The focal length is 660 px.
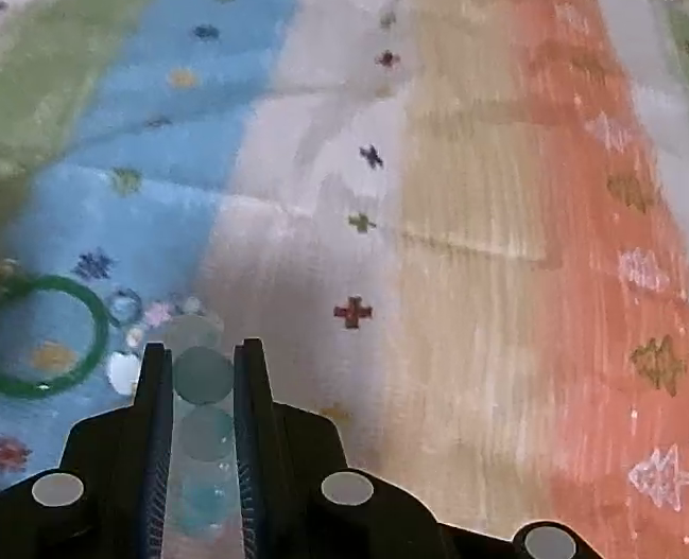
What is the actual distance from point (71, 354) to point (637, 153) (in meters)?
0.420

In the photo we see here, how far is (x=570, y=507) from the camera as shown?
299mm

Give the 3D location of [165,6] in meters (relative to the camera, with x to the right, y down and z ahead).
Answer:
(-0.141, -0.221, 0.483)

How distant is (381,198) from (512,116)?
14.5 cm

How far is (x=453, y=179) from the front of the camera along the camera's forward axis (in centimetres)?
40.9

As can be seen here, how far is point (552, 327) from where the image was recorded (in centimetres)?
35.7

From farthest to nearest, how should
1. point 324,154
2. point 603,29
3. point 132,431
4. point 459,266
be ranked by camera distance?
point 603,29
point 324,154
point 459,266
point 132,431

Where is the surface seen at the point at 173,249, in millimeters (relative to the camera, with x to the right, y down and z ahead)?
(-93, -16, 347)

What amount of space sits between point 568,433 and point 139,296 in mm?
236

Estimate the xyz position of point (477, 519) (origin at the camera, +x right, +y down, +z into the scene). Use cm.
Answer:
(6.5, 11.1, 28.6)

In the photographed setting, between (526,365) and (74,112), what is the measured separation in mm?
324

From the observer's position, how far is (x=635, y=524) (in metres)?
0.297

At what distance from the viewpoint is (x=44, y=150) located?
0.378m

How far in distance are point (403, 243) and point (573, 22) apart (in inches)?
13.74

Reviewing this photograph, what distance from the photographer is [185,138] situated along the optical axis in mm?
392

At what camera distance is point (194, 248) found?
1.149 ft

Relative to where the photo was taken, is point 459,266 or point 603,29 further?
point 603,29

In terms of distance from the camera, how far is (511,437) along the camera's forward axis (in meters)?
0.317

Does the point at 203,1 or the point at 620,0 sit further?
the point at 620,0

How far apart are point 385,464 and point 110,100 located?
0.298 metres

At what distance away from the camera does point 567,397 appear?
0.333 metres

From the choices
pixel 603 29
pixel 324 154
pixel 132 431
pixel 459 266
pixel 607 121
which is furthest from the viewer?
pixel 603 29

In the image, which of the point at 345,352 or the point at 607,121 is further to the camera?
the point at 607,121
